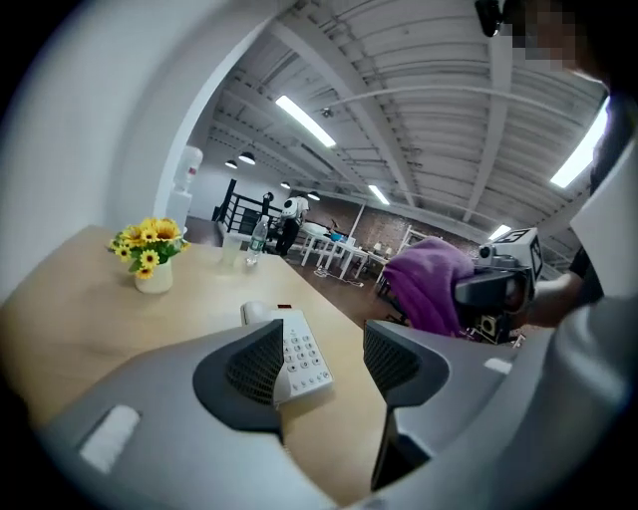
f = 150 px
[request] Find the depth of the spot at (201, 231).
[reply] 111.4 inches
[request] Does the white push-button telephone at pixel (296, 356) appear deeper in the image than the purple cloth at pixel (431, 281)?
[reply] Yes
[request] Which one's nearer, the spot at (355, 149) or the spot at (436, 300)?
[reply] The spot at (436, 300)
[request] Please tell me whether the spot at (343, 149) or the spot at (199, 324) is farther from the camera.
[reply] The spot at (343, 149)
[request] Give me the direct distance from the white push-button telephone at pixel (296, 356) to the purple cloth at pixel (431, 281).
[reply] 11.0 inches
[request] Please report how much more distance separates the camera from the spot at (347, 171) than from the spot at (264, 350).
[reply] 164.7 inches
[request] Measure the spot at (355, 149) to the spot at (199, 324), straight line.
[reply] 161.2 inches
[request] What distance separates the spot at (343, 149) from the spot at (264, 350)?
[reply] 170.9 inches
